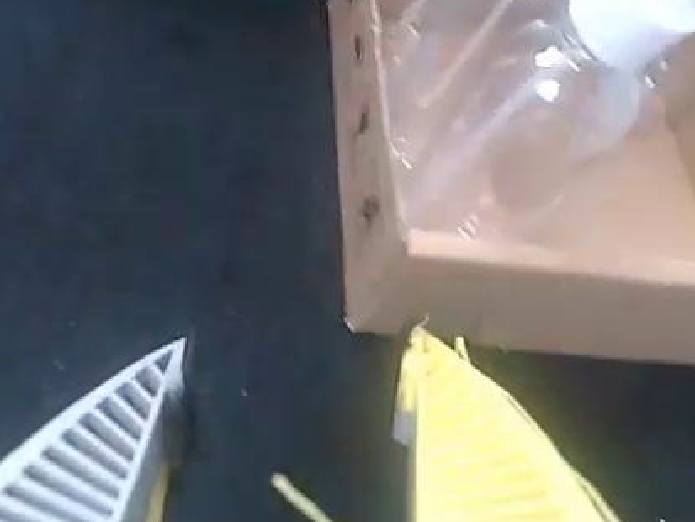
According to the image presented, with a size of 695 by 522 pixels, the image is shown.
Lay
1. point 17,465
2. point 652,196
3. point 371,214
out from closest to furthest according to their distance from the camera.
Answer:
point 17,465, point 371,214, point 652,196

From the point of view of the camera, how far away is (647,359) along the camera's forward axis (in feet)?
0.876

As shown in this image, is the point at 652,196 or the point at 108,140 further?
the point at 652,196

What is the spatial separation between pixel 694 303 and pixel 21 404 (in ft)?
0.628

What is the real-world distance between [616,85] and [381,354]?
103 mm

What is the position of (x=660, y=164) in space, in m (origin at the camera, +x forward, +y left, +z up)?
(0.321, -0.125, 0.039)

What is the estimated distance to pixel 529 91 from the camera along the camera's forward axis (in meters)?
0.190

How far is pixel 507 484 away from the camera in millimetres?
98

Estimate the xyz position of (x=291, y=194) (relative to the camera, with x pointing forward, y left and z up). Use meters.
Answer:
(0.259, 0.019, 0.023)

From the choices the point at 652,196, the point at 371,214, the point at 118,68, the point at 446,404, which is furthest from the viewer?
the point at 652,196

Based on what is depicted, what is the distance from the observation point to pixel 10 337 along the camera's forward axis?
0.203 meters

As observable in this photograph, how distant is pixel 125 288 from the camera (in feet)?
0.726

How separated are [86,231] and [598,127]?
14.6 centimetres

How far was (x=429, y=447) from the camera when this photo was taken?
107 mm

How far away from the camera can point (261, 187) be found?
256 mm

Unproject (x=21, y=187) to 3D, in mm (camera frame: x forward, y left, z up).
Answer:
(227, 100, 22)

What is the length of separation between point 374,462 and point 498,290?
6.0 cm

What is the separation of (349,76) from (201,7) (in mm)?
71

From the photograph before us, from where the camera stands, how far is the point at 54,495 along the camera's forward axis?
0.090 m

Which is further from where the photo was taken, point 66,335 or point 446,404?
point 66,335

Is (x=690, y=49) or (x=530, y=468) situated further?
(x=690, y=49)

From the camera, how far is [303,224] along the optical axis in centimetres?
25.4
